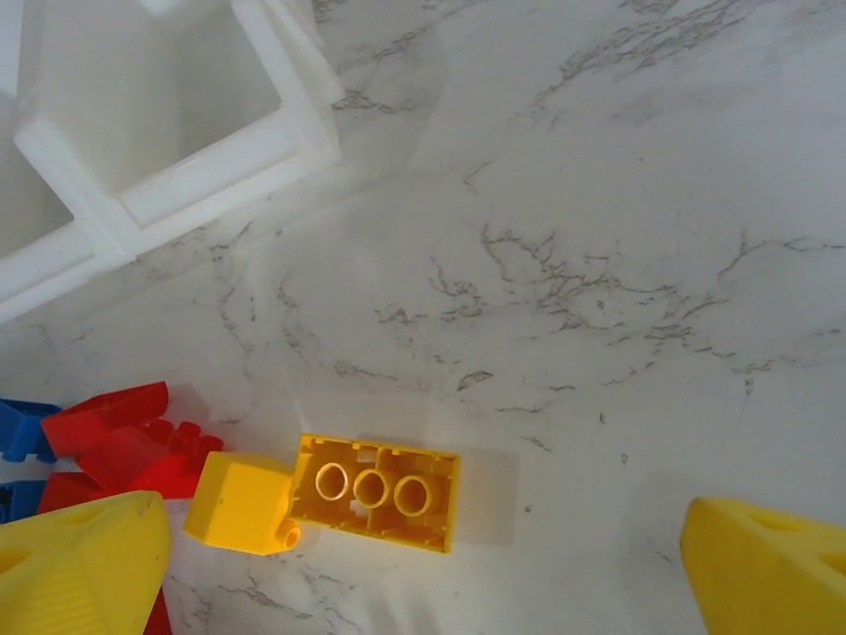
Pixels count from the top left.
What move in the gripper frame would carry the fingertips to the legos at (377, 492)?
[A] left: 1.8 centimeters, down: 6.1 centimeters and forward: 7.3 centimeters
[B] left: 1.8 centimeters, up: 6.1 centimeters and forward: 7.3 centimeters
[A] left: 1.8 centimeters, down: 6.1 centimeters and forward: 7.3 centimeters

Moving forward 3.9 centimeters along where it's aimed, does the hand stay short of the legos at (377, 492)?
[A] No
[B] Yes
[B] Yes

